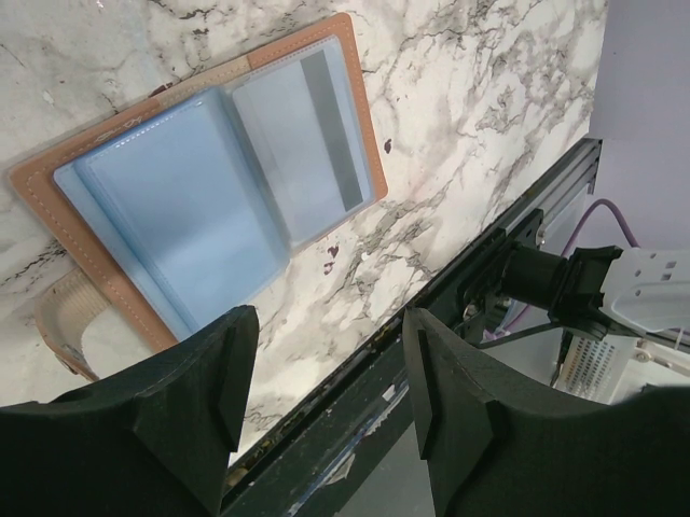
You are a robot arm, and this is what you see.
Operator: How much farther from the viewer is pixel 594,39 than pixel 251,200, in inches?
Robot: 12.6 inches.
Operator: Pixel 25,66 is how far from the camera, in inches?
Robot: 5.3 inches.
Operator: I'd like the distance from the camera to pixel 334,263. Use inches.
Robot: 10.9 inches.
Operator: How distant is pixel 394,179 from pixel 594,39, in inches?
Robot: 16.4 inches.
